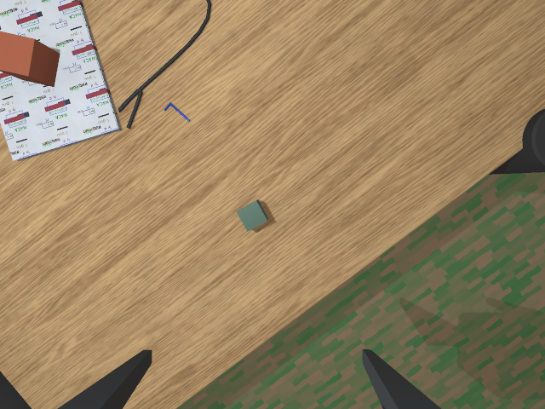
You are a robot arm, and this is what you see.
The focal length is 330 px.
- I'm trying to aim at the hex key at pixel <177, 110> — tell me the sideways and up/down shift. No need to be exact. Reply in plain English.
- 0.13 m to the left and 0.19 m up, then it's aligned.
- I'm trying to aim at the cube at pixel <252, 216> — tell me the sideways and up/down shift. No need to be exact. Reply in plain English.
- 0.02 m to the left and 0.04 m up, then it's aligned.
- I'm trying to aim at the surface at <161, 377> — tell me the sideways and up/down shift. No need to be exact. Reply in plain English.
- 0.16 m to the left and 0.21 m down, then it's aligned.
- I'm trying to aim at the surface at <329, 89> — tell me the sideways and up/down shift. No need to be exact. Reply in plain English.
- 0.08 m to the right and 0.22 m up, then it's aligned.
